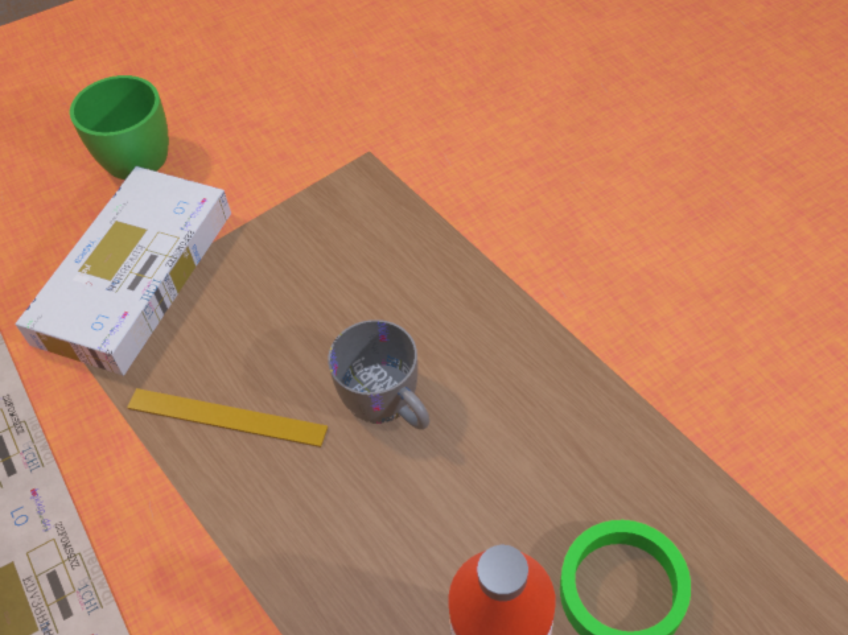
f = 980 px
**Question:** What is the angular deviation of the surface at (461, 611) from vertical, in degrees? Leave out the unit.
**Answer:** 32

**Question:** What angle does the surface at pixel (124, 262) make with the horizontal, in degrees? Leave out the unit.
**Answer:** 0

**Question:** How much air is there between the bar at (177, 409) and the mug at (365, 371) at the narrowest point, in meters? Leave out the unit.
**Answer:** 0.022

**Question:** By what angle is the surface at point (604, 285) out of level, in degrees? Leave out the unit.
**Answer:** 0

